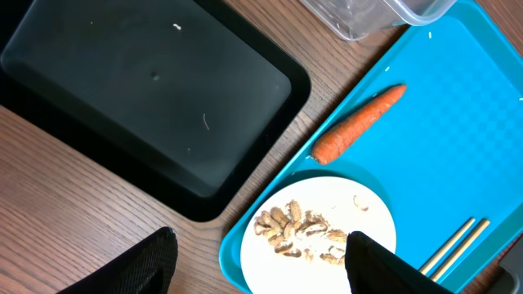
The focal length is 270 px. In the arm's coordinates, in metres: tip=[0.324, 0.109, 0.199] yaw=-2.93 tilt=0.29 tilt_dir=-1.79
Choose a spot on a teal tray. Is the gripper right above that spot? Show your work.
Teal tray: pixel (436, 158)
Where the gripper would land: (238, 143)
Offset right in the image ≈ 0.243 m
Offset up in the image ≈ -0.021 m
Image right, in the arm's axes = (cos(yaw), sin(yaw)) = (cos(-2.93), sin(-2.93)) = (-0.978, -0.210)
Image up, in the arm's axes = (-sin(yaw), cos(yaw)) = (0.210, -0.978)
Move = offset right × image right + offset up × image up = 0.243 × (-0.978, -0.210) + (-0.021) × (0.210, -0.978) = (-0.242, -0.030) m
New position = tip + move = (0.324, 0.109) + (-0.242, -0.030) = (0.082, 0.079) m
Length of the move = √((-0.242)² + (-0.030)²) = 0.244 m
Lined up (within 0.02 m)? 0.244 ≥ 0.02, so no
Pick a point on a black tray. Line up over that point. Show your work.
Black tray: pixel (153, 81)
Where the gripper would land: (238, 143)
Offset right in the image ≈ -0.087 m
Offset up in the image ≈ 0.067 m
Image right, in the arm's axes = (cos(yaw), sin(yaw)) = (cos(-2.93), sin(-2.93)) = (-0.978, -0.210)
Image up, in the arm's axes = (-sin(yaw), cos(yaw)) = (0.210, -0.978)
Move = offset right × image right + offset up × image up = -0.087 × (-0.978, -0.210) + 0.067 × (0.210, -0.978) = (0.099, -0.047) m
New position = tip + move = (0.324, 0.109) + (0.099, -0.047) = (0.423, 0.062) m
Length of the move = √(0.099² + (-0.047)²) = 0.110 m
Already lined up (within 0.02 m)? 0.110 ≥ 0.02, so no
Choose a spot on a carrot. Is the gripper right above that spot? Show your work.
Carrot: pixel (337, 140)
Where the gripper would land: (238, 143)
Offset right in the image ≈ 0.101 m
Offset up in the image ≈ 0.008 m
Image right, in the arm's axes = (cos(yaw), sin(yaw)) = (cos(-2.93), sin(-2.93)) = (-0.978, -0.210)
Image up, in the arm's axes = (-sin(yaw), cos(yaw)) = (0.210, -0.978)
Move = offset right × image right + offset up × image up = 0.101 × (-0.978, -0.210) + 0.008 × (0.210, -0.978) = (-0.097, -0.029) m
New position = tip + move = (0.324, 0.109) + (-0.097, -0.029) = (0.227, 0.080) m
Length of the move = √((-0.097)² + (-0.029)²) = 0.101 m
Lined up (within 0.02 m)? 0.101 ≥ 0.02, so no
